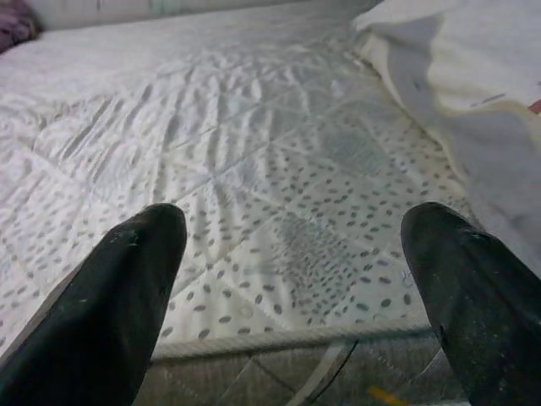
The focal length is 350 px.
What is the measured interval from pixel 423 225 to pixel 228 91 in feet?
1.832

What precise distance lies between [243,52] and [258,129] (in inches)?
15.82

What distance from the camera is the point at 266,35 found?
886mm

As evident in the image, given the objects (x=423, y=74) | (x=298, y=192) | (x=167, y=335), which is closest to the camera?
(x=167, y=335)

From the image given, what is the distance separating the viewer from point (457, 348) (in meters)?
0.072

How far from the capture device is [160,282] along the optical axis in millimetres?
83

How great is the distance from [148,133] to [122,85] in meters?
0.255

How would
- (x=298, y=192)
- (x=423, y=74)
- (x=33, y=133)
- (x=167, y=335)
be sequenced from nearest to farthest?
(x=167, y=335) → (x=298, y=192) → (x=423, y=74) → (x=33, y=133)

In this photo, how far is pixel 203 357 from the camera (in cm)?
22.9

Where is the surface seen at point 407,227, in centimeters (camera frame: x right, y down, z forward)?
(3.9, 0.7, 9.9)

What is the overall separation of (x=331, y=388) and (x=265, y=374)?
0.047 m

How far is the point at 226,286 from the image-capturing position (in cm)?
26.7

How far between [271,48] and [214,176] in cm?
51.9

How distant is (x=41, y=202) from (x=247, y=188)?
23.4 centimetres

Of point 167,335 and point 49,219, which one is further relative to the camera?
point 49,219

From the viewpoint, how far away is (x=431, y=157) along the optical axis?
1.292 feet

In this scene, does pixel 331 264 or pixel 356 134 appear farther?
pixel 356 134

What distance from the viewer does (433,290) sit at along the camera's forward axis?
8.3cm

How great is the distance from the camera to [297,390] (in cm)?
23.3

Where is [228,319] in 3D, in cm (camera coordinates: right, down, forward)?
(-3.1, 8.3, 24.6)

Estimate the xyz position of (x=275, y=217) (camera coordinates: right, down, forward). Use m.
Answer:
(0.003, 0.014, 0.324)

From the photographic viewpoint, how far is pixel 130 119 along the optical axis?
0.545 metres

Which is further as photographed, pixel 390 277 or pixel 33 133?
pixel 33 133
